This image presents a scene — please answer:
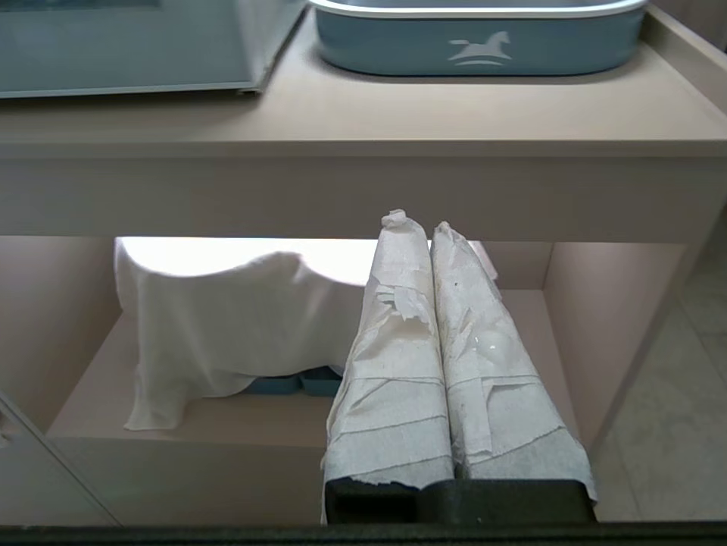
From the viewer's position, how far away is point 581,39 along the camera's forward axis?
1.428ft

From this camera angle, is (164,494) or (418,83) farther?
(164,494)

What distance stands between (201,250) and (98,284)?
1.077ft

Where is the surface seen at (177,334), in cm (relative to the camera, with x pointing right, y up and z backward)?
(-26.8, -8.9, -71.9)

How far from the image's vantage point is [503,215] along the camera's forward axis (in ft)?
1.390

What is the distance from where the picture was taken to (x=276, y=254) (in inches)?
26.22

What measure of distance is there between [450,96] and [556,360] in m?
0.550

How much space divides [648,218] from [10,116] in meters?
0.569

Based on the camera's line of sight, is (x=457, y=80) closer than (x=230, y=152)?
No

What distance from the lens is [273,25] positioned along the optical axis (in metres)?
0.476

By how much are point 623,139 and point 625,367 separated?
312mm

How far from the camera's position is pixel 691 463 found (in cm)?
107.7

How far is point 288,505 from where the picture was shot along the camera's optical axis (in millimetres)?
886

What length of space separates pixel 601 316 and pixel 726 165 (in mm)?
298

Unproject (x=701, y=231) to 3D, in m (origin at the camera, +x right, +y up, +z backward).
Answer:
(0.302, 0.037, -0.422)

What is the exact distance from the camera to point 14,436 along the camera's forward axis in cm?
78.3

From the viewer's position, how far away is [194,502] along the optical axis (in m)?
0.906

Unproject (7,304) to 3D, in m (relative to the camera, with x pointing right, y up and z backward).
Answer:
(-0.498, -0.044, -0.704)

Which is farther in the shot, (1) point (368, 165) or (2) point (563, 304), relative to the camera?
(2) point (563, 304)

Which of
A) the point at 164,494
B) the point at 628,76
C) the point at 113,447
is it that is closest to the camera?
the point at 628,76

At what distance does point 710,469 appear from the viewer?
1.067 m

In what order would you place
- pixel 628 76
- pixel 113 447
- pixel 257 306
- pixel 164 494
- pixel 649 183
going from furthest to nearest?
pixel 164 494
pixel 113 447
pixel 257 306
pixel 628 76
pixel 649 183
